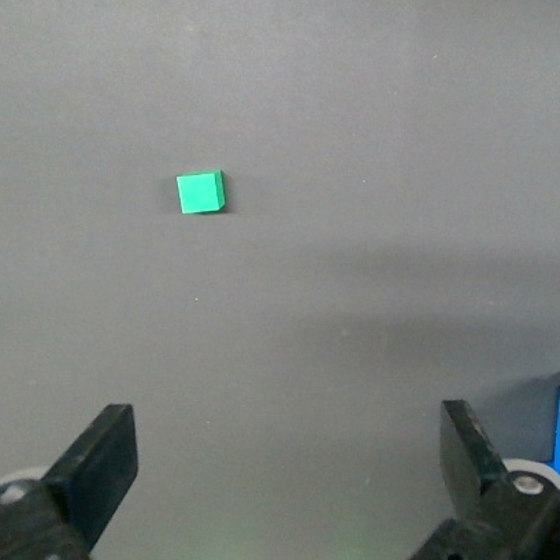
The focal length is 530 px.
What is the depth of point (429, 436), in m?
0.592
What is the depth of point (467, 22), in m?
0.496
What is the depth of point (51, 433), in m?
0.590
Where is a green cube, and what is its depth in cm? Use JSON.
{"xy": [201, 189], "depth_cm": 49.9}
